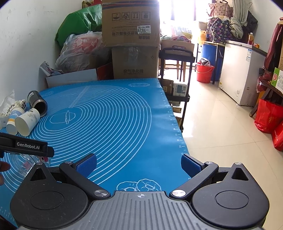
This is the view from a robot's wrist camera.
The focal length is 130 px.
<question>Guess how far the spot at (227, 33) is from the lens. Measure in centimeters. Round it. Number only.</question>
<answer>137</answer>
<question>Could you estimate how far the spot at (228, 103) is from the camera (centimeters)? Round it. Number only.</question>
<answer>144</answer>
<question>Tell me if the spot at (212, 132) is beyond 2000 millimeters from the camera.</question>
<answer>no</answer>
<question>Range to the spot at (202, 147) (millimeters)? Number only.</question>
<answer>880</answer>
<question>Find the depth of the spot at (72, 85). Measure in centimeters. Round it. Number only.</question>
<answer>61</answer>
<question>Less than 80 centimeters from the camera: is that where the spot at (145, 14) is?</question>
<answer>yes</answer>
